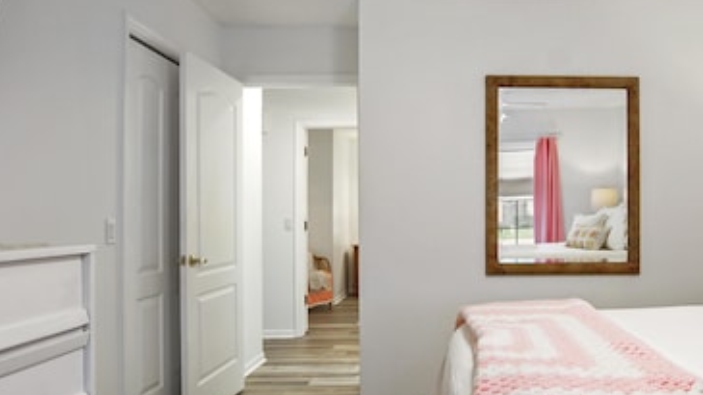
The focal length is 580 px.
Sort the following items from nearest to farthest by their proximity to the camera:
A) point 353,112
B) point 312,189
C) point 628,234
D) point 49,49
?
point 49,49 → point 628,234 → point 353,112 → point 312,189

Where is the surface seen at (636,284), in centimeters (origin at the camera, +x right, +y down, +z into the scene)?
(163, 50, 313)

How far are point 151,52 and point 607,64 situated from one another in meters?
2.47

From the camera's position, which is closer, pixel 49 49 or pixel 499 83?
pixel 49 49

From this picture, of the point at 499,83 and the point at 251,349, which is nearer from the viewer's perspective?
the point at 499,83

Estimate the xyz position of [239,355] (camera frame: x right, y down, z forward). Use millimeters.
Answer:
(-677, 1003, 3946)

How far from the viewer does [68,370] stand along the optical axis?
60.4 inches

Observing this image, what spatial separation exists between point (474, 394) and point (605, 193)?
7.66ft

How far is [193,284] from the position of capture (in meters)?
3.29

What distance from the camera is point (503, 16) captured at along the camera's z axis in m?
3.23

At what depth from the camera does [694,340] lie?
1534mm

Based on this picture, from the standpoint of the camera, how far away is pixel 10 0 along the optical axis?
214 centimetres

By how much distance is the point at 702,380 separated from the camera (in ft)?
3.49

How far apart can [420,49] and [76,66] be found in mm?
1678

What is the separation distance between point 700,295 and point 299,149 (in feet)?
11.8

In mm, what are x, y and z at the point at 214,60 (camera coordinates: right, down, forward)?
(-843, -881, 3951)

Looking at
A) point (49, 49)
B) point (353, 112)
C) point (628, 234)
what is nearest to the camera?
point (49, 49)

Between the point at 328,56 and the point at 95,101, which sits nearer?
the point at 95,101

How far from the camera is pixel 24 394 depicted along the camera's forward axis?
1.39 m

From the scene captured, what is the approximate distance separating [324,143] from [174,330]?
423cm

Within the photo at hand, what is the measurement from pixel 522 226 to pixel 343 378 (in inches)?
68.0

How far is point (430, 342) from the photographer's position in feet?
10.7

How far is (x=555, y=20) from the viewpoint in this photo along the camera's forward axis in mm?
3188
